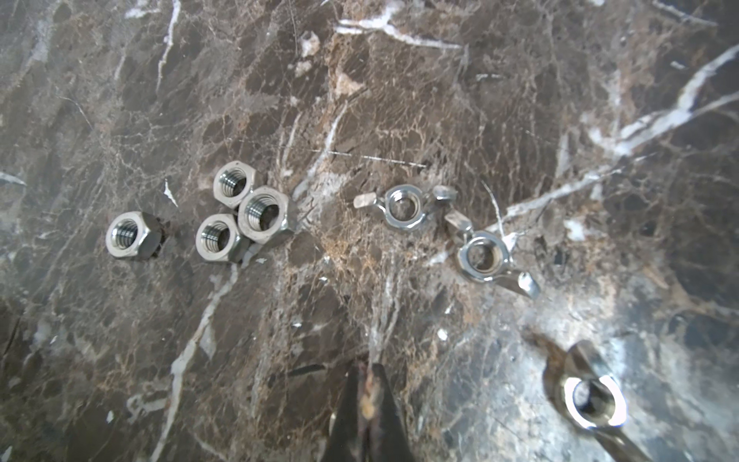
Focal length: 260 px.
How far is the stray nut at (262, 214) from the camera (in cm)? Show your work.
Physical span: about 2.8 cm
Endpoints: (241, 203), (295, 231)
Span in the image = sqrt((295 - 241)^2 + (231 - 203)^2) = 61 px
Depth = focal length * physical span / span in the image = 260 * 2.8 / 61 = 11.9 cm
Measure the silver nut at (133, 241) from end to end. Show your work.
Physical span: about 2.2 cm
Endpoints: (133, 211), (133, 259)
Span in the image = 259 - 211 = 48 px
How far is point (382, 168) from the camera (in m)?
0.126
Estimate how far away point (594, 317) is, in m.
0.100
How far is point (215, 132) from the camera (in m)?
0.145
